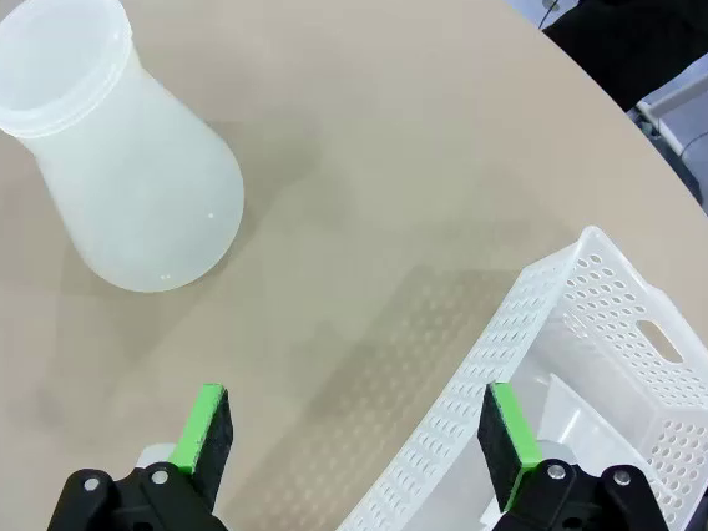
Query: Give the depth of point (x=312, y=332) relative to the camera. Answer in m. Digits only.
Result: 0.260
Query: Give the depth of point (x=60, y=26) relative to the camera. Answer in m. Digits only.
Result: 0.091
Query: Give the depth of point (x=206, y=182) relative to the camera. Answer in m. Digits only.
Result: 0.204
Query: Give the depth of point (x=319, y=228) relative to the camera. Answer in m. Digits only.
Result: 0.268
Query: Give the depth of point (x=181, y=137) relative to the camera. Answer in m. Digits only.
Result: 0.169
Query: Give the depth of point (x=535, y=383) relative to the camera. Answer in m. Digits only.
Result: 0.283
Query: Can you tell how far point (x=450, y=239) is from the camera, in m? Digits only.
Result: 0.283
